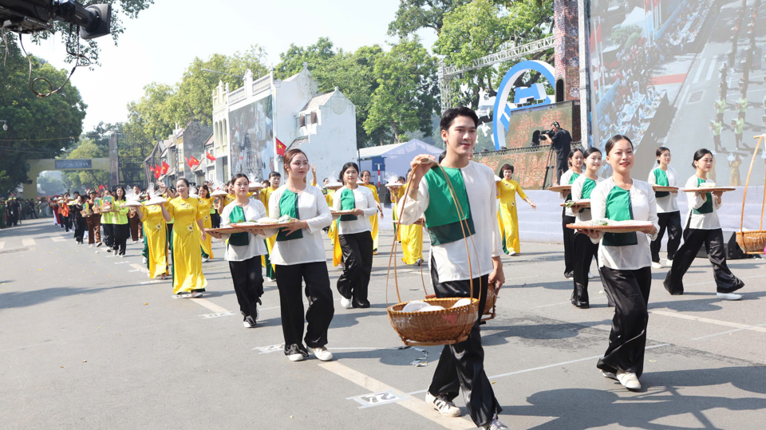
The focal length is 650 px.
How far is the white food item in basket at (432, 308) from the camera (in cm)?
367.2
